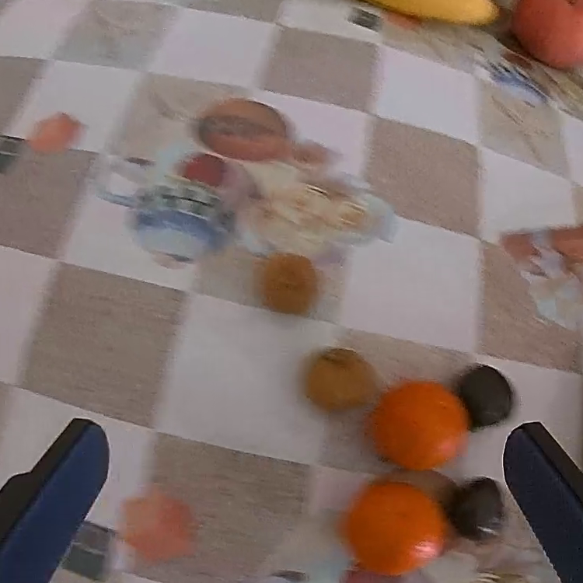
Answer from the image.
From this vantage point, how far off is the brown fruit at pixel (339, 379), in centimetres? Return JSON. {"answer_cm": 17.8}
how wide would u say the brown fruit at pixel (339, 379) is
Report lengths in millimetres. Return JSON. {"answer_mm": 28}
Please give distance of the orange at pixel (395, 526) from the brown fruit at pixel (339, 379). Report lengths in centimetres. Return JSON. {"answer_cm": 5.9}
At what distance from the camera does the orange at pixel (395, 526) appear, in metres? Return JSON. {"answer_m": 0.152}
